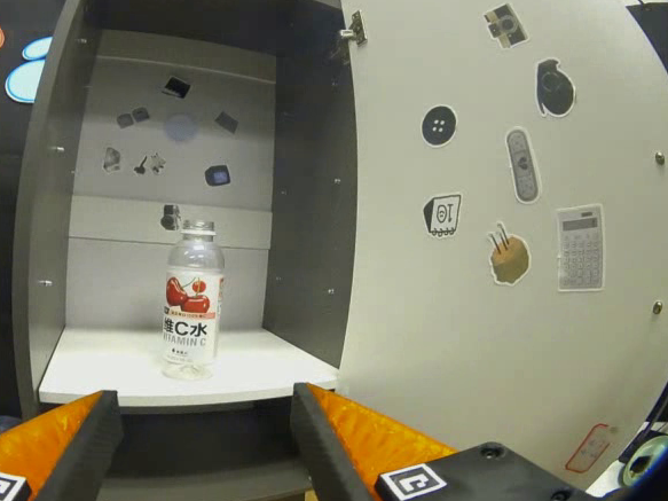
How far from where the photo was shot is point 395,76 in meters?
0.377

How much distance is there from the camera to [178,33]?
0.539 metres

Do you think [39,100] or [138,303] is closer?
[39,100]

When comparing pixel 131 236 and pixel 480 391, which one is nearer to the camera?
pixel 480 391

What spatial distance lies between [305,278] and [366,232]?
17.8 centimetres

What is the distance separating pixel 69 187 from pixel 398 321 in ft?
1.603

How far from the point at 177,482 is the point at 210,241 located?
1.311 feet

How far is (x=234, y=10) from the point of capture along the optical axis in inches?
18.06

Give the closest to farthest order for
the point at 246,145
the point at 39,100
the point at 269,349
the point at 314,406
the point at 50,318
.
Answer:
1. the point at 314,406
2. the point at 39,100
3. the point at 50,318
4. the point at 269,349
5. the point at 246,145

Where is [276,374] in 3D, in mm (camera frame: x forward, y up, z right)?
(435, -176, -62)

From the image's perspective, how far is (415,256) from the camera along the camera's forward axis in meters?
0.365

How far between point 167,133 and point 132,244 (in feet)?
0.795

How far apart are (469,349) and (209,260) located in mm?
283

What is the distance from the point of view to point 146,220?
56.4cm

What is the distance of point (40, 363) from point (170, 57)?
648 mm

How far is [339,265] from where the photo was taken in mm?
499

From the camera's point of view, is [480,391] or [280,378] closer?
[480,391]

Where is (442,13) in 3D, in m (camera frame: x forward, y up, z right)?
(0.296, 0.263, 0.143)

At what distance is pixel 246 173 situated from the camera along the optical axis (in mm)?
674

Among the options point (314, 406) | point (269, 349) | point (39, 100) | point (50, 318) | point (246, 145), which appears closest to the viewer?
point (314, 406)

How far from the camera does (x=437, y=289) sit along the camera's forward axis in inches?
13.31

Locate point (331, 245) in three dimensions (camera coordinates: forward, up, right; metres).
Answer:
(0.516, 0.007, -0.003)

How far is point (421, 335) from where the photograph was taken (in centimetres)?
34.9
